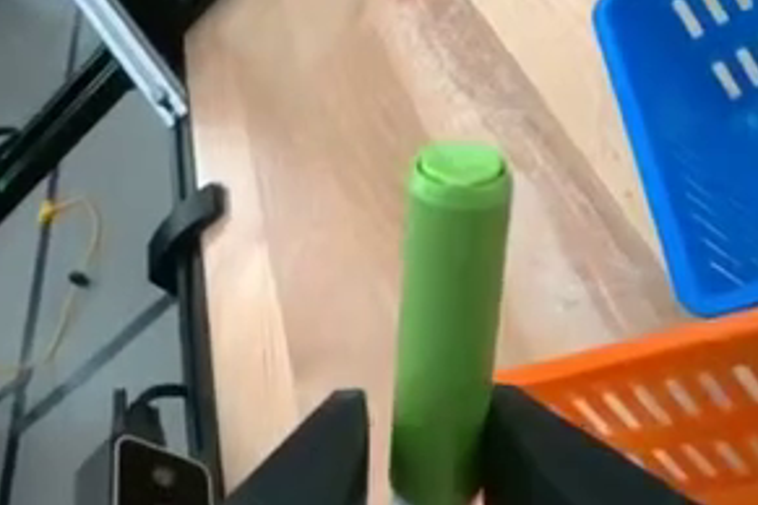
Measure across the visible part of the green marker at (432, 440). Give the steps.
Physical span ≈ 1.0 cm
Endpoints: (391, 438), (479, 444)
Apparent span = √((479 - 391)² + (444 - 438)²) = 88 px
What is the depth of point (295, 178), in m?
0.42
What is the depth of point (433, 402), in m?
0.09
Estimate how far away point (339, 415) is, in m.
0.09
